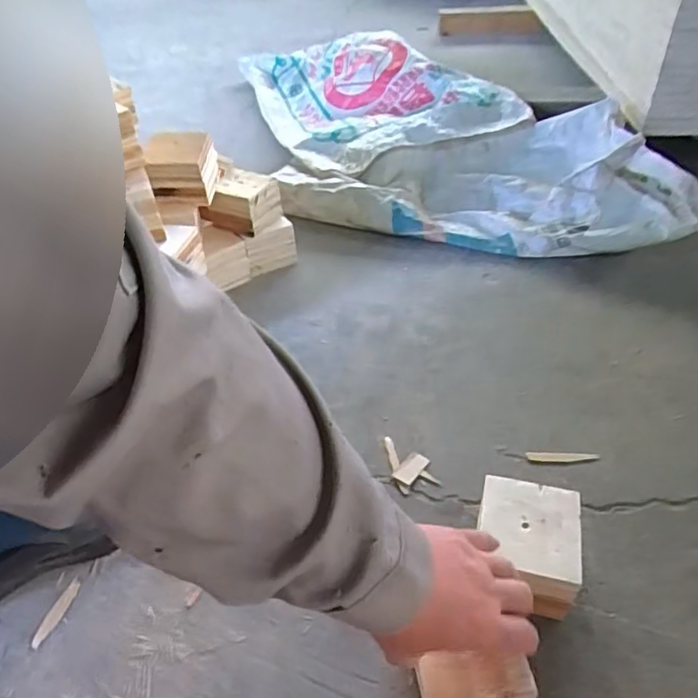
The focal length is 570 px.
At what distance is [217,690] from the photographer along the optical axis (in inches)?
20.20

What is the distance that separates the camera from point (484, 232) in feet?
3.738

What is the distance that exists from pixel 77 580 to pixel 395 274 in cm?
68.4

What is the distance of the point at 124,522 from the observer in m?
0.306

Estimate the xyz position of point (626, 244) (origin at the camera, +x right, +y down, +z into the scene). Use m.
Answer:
(0.498, -0.188, 1.023)

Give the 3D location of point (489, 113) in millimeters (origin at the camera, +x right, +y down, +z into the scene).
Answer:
(371, -623, 1509)

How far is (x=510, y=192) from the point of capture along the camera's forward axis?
1252 mm

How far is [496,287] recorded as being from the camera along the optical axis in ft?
3.305

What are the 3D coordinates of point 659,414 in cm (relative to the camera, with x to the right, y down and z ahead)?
(41.3, 8.7, 75.8)

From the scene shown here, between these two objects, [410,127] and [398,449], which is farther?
[410,127]

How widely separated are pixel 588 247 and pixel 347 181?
51.1 centimetres

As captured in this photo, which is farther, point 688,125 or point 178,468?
point 688,125

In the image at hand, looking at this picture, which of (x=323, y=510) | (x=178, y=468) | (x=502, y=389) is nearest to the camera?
(x=178, y=468)

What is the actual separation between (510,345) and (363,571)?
58.9 centimetres

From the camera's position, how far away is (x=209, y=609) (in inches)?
22.14

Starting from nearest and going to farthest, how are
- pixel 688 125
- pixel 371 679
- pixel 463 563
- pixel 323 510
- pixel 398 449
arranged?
pixel 323 510
pixel 463 563
pixel 371 679
pixel 398 449
pixel 688 125

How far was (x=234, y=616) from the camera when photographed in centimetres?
55.7

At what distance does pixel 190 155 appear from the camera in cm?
86.0

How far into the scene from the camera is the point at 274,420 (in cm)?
30.7

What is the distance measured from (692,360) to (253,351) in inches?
30.30

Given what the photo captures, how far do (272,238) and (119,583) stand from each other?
0.620m

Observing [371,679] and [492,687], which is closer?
[492,687]

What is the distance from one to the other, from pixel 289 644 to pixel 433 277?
0.666 metres
